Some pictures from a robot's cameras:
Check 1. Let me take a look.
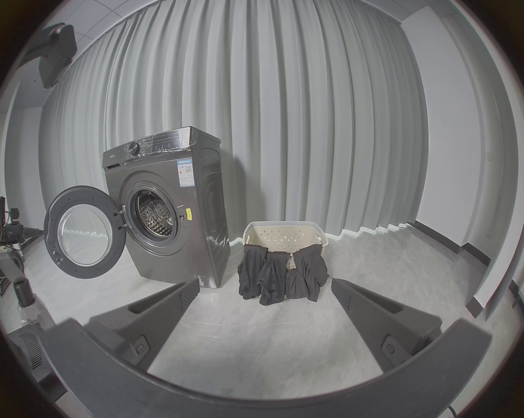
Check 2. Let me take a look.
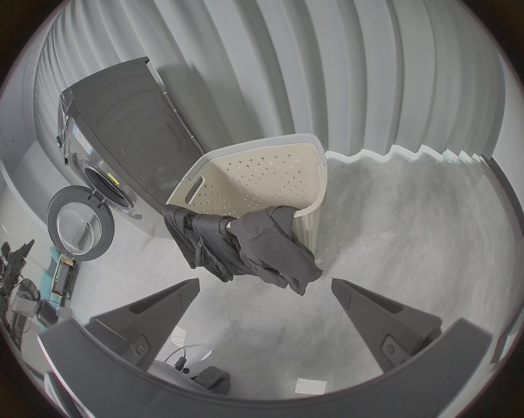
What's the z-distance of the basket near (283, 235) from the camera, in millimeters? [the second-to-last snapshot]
The basket near (283, 235) sits about 815 millimeters away.
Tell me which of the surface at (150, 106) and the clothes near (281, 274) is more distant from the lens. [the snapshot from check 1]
Looks like the surface at (150, 106).
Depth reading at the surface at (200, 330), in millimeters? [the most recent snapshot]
Maybe 414 millimeters.
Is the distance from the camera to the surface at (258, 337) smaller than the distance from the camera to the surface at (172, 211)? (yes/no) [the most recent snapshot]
No
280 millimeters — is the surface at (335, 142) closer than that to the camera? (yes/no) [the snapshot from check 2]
No
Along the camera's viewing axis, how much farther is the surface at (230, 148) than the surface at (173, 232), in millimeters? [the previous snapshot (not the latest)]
Roughly 406 millimeters.
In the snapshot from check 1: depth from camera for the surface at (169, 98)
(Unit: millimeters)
Somewhere near 806 millimeters.
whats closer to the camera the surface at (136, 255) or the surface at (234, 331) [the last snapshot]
That would be the surface at (234, 331).
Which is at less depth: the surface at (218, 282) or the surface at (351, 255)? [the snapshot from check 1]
Pretty sure it's the surface at (218, 282).
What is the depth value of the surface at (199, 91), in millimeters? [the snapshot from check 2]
I'd say 585 millimeters.
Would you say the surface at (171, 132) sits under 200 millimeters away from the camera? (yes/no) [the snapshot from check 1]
No
